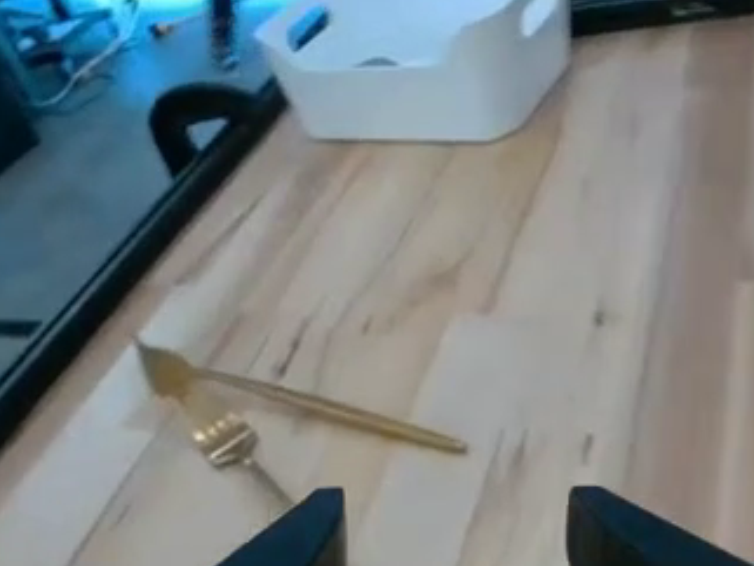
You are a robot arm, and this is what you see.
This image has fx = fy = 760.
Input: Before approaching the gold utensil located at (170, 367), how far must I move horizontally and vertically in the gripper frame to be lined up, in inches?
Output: 5.1 inches to the left, 2.9 inches down.
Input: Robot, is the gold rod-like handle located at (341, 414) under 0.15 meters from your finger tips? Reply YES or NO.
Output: NO.
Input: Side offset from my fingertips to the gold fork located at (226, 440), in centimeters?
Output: 8.9 centimeters to the left.
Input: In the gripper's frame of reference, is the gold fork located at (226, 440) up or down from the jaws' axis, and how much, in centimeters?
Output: 9.3 centimeters down.
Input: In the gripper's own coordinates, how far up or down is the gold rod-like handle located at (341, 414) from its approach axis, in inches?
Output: 3.1 inches down.
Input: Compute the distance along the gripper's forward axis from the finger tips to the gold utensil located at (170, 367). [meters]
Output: 0.292 meters.
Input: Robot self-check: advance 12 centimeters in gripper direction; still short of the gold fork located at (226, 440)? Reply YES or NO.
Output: YES.
